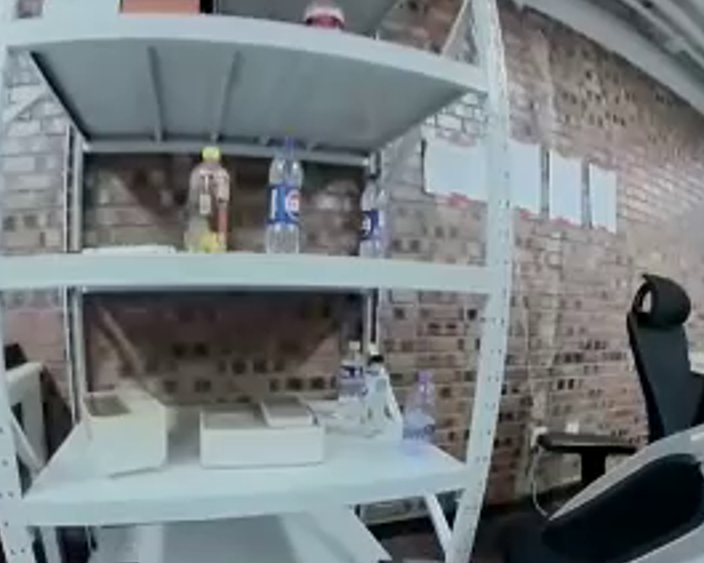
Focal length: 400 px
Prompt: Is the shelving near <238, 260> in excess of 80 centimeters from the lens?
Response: no

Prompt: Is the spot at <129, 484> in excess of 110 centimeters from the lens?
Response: no

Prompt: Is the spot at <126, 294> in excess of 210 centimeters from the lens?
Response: no

